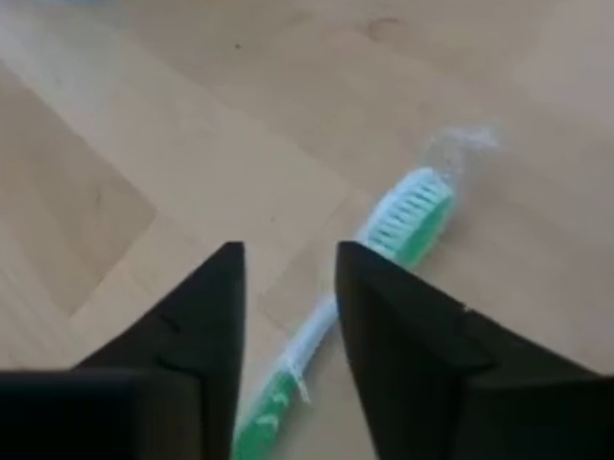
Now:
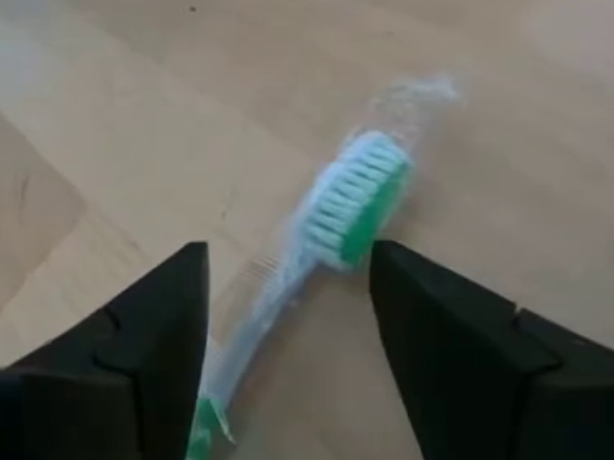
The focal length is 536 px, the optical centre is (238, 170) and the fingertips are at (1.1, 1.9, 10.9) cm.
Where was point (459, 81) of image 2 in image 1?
[494, 131]
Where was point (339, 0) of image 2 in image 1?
[368, 48]
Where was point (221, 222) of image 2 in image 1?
[276, 233]
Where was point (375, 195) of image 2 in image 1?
[424, 221]
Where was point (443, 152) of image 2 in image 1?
[475, 190]
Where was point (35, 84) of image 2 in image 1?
[103, 107]
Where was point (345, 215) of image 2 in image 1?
[400, 236]
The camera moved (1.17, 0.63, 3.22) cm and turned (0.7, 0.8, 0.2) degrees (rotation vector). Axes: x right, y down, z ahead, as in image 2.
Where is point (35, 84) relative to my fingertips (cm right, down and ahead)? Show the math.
In image 1: (103, 107)
Lens distortion: small
Without the rotation = (103, 107) rotated by (-0.7, -0.8, -0.2) degrees = (95, 114)
Parallax in x = 95 - 35 = 60 px
Pixels from centre = 95 - 238 = -143 px
Depth = (focal length * move right - pixels from centre * move ahead) / parallax = (536 * 1.17 - (-143) * 3.22) / 60 = (627.12 - (-460.46)) / 60 = 1087.58 / 60 = 18.1 cm
Right of the camera = (x - centre x) * depth / focal length = (35 - 238) * 18.1 / 536 = -6.9 cm
Down from the camera = (y - centre y) * depth / focal length = (84 - 170) * 18.1 / 536 = -2.9 cm
Offset = (right, down, depth) - fingertips = (-6.9, -2.9, 18.1) - (1.1, 1.9, 10.9) = (-8.0, -4.8, 7.2) cm
Would closing now pinch that exact spot? no
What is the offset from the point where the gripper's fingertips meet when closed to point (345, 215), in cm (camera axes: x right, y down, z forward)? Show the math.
In image 1: (400, 236)
Lens distortion: too large to triangulate
Estimated depth ~ 10.6 cm
Right of the camera = (x - centre x) * depth / focal length = (345 - 238) * 10.6 / 536 = 2.1 cm
Down from the camera = (y - centre y) * depth / focal length = (215 - 170) * 10.6 / 536 = 0.9 cm
Offset = (right, down, depth) - fingertips = (2.1, 0.9, 10.6) - (1.1, 1.9, 10.9) = (1.0, -1.0, -0.3) cm
Would closing now pinch that exact spot? maybe
